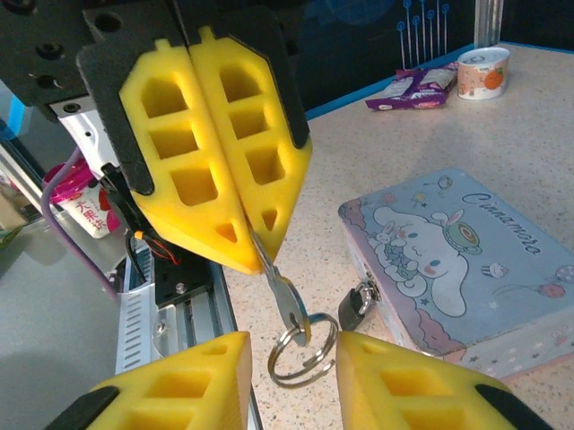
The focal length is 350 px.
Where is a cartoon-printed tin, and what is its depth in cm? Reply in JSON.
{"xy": [475, 284], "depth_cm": 24.0}
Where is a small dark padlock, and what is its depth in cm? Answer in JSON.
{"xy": [355, 304], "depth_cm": 31.1}
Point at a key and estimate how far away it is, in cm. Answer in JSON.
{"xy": [290, 302], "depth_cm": 8.8}
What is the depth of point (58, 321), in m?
0.448
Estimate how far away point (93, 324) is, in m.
0.424
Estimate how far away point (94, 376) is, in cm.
36.4
